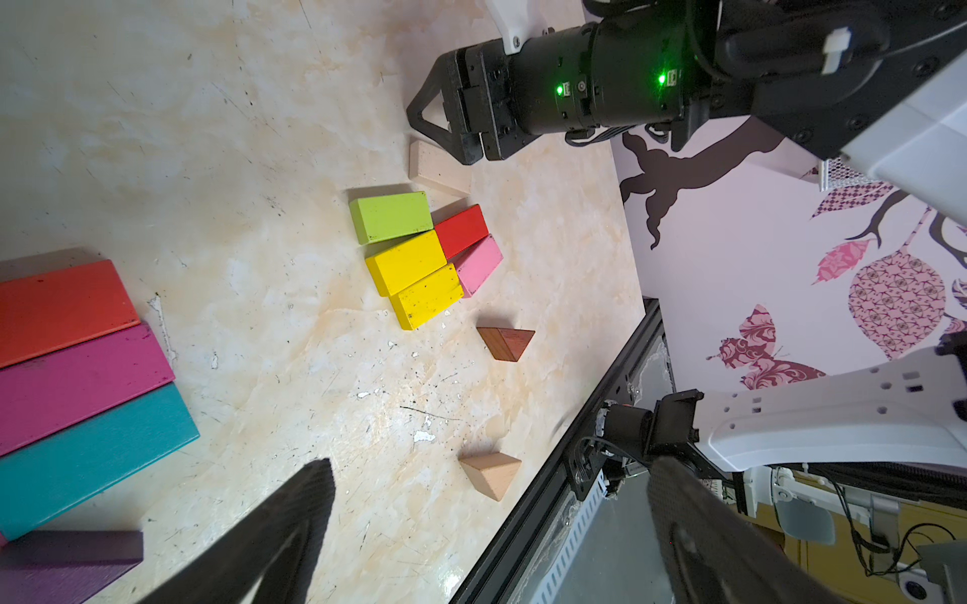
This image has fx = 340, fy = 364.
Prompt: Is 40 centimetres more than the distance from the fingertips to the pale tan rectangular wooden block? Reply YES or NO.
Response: YES

